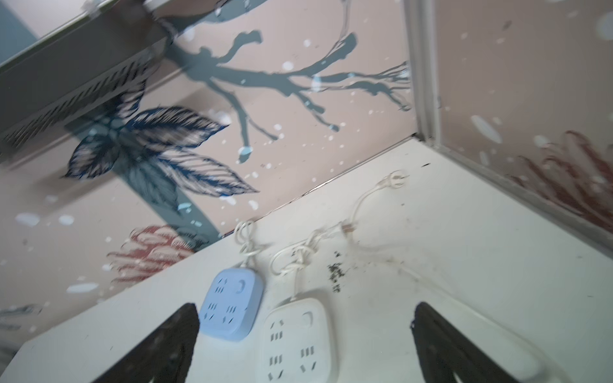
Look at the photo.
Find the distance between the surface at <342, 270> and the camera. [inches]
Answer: 13.8
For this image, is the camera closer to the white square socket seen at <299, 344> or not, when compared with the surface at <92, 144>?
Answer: Yes
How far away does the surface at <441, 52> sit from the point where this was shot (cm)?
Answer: 40.3
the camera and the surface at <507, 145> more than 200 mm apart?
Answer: Yes
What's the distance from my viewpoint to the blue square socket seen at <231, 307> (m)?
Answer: 0.345
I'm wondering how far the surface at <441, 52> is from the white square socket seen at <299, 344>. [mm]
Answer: 511
